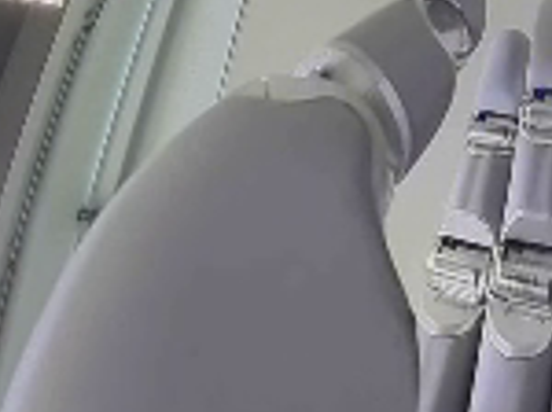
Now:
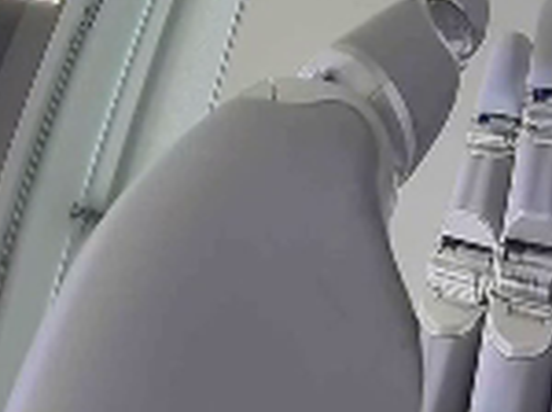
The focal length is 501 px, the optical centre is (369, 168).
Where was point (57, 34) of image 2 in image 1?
[60, 37]
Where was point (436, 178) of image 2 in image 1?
[433, 176]
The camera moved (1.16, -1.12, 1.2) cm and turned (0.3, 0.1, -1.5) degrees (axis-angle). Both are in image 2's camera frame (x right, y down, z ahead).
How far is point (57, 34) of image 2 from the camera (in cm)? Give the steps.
Match in image 1: (60, 37)
Lens distortion: too large to triangulate
Depth by eye ≈ 147.5 cm
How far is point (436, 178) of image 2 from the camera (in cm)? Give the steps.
Match in image 1: (433, 176)
Lens distortion: small
With the camera's turn undone = (433, 176) rotated by (-0.3, -0.1, 1.5) degrees = (432, 180)
Parallax in x = 432 − 436 = -4 px, too small to triangulate
Depth by eye ≈ 97.9 cm
